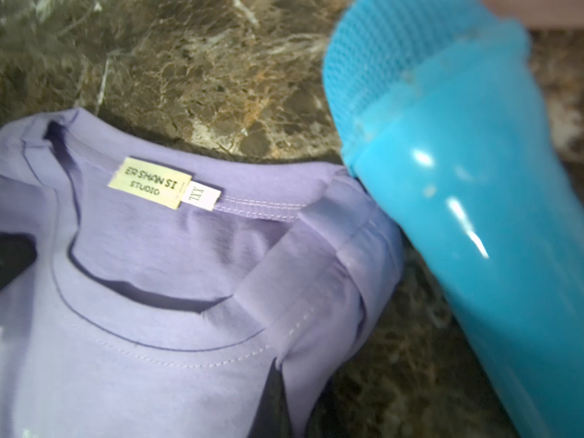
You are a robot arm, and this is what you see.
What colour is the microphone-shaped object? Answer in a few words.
Bright blue
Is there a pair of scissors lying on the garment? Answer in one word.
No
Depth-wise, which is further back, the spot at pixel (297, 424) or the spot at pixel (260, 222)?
The spot at pixel (260, 222).
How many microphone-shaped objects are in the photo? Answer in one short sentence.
There is one microphone-shaped object.
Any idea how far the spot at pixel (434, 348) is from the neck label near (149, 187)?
14.1 cm.
